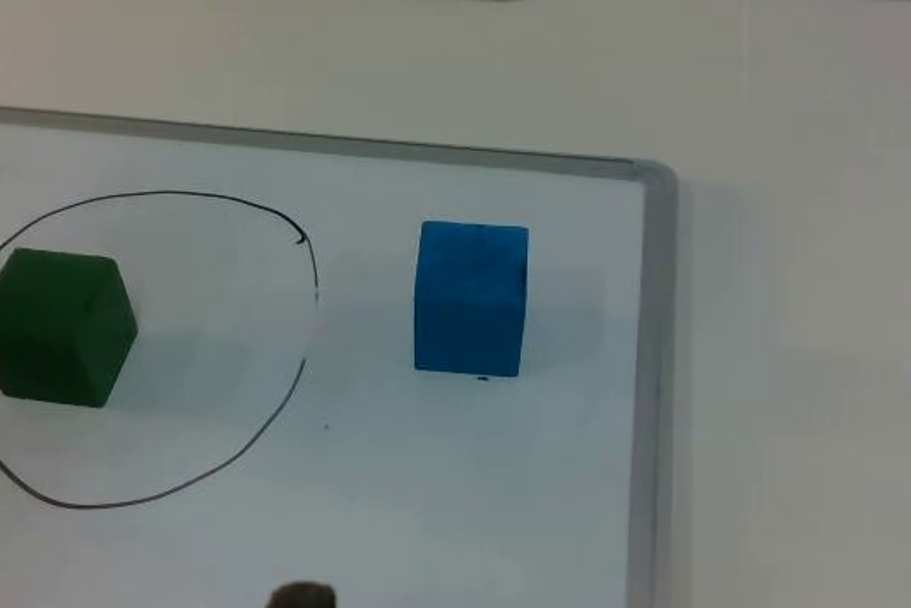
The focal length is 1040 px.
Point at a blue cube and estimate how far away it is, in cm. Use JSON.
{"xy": [473, 300], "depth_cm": 44.3}
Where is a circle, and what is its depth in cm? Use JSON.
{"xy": [91, 499], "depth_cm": 44.6}
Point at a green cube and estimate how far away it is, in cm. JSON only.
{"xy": [55, 326], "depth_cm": 44.3}
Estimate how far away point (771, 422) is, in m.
0.461
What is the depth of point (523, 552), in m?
0.419
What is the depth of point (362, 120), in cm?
62.0
